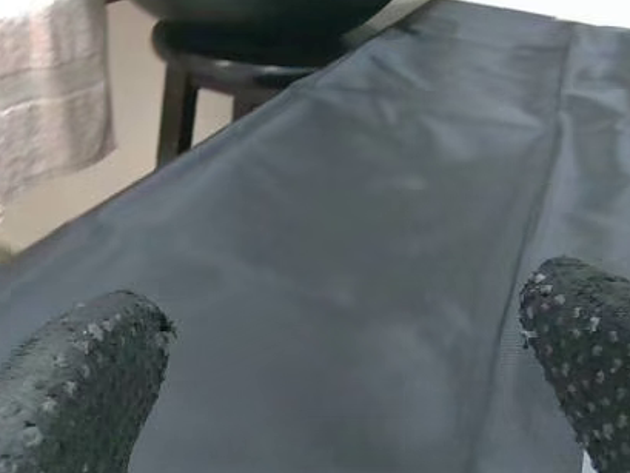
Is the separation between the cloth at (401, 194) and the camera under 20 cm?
No
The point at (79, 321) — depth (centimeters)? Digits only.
8.1
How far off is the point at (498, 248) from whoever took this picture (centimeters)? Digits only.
28.5
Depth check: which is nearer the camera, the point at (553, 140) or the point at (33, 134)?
point at (553, 140)
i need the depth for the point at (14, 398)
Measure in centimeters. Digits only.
6.5
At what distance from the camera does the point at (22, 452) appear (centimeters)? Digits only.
6.0
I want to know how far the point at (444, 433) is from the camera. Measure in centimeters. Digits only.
19.0
